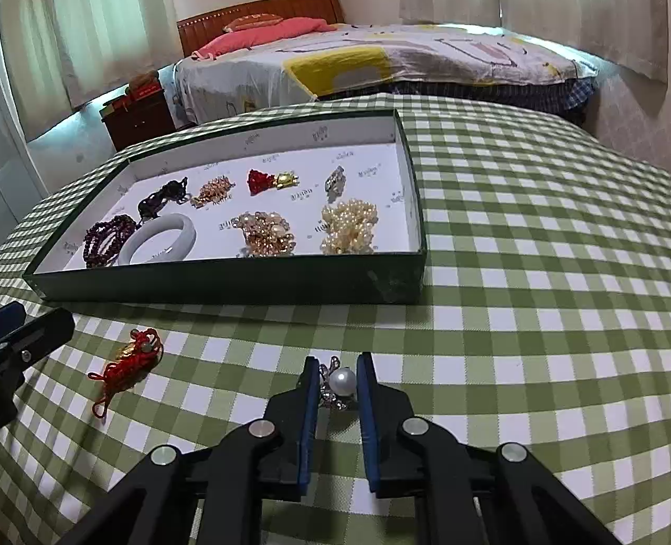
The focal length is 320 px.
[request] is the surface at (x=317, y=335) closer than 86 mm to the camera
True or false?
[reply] False.
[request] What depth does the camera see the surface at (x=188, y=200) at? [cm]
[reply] It's 28 cm away.
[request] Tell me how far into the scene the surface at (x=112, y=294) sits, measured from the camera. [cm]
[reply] About 18 cm from the camera.
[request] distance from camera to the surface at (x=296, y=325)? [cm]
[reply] 16 cm from the camera.
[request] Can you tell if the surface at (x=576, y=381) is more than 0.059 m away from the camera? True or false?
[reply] True.
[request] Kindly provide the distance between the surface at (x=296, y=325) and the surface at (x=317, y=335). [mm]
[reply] About 13 mm apart.
